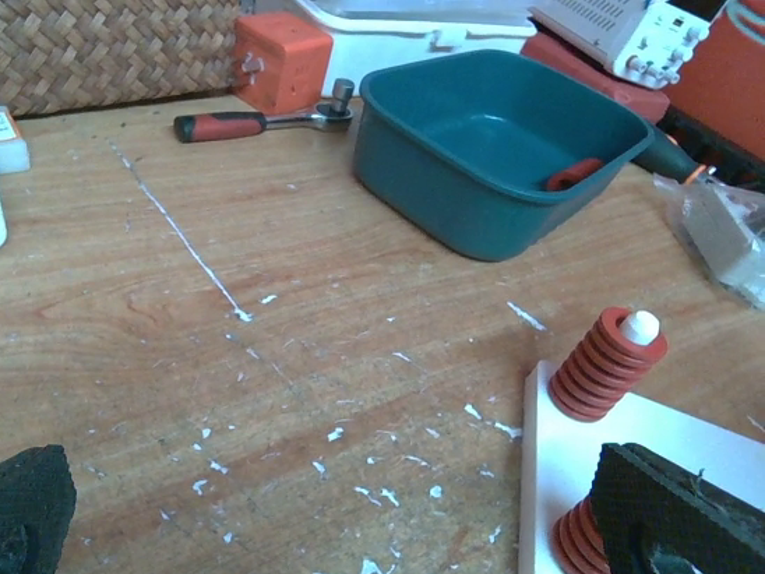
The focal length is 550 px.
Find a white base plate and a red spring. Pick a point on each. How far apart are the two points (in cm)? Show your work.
White base plate: pixel (561, 447), depth ~ 24.7 cm
Red spring: pixel (605, 365), depth ~ 23.9 cm
Offset across the image ~ 4.2 cm
Depth offset = 24.7 - 23.9 = 0.8 cm
Total distance = sqrt(offset across the image**2 + depth offset**2) = sqrt(4.2**2 + 0.8**2) = 4.3 cm
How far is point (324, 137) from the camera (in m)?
0.435
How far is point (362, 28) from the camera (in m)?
0.439
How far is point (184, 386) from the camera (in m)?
0.242
